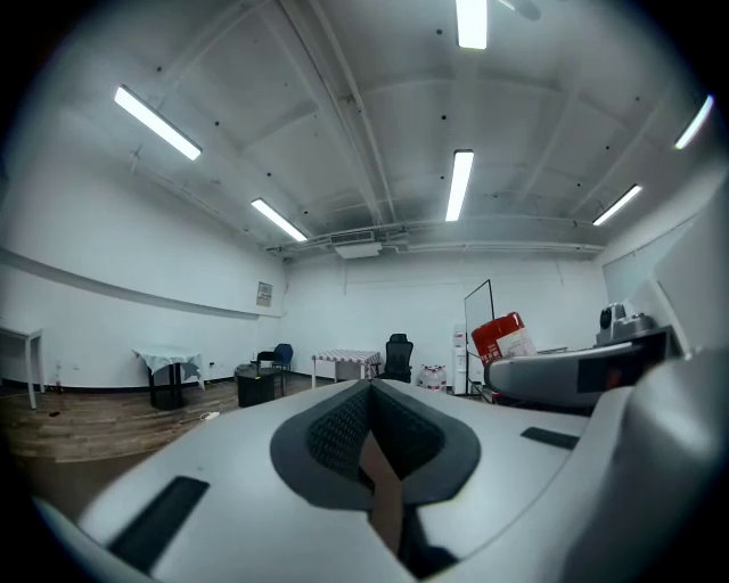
Of the spot at column 379, row 276 and the spot at column 483, row 165, which sits deeper in the scene?
the spot at column 379, row 276

What is the distance between the camera and the spot at column 256, row 331 in meters?
3.70 m

How far away does the spot at column 255, row 193 sit from the point where this was shot in meters?
2.50 m

What's the distance to the spot at column 461, row 219 from the camera position in meters?
2.87 m

Who is nearer to the camera, the spot at column 219, row 337 or the spot at column 260, row 240?
the spot at column 219, row 337

How far apart, point to point, are the spot at column 379, row 276 and the spot at column 461, row 219 in meters?
2.14 m

